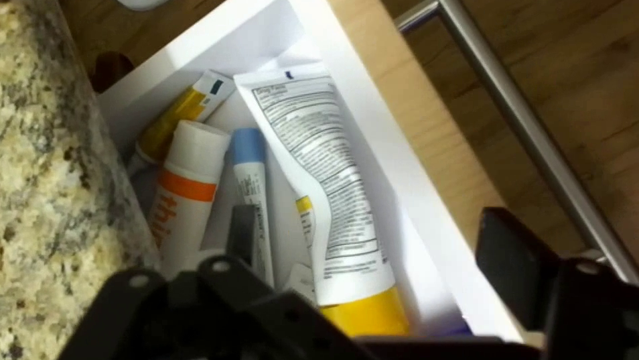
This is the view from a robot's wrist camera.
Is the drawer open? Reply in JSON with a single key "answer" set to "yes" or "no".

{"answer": "yes"}

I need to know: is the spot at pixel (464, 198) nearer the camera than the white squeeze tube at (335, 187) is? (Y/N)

Y

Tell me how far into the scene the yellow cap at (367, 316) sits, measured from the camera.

About 23.8 centimetres

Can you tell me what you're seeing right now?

I see an open white drawer holding several tubes, with a speckled stone countertop on the left and a wood floor below.

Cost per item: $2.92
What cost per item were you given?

The cost per item I was given is $2.92.

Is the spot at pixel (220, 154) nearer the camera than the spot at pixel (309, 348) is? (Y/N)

N

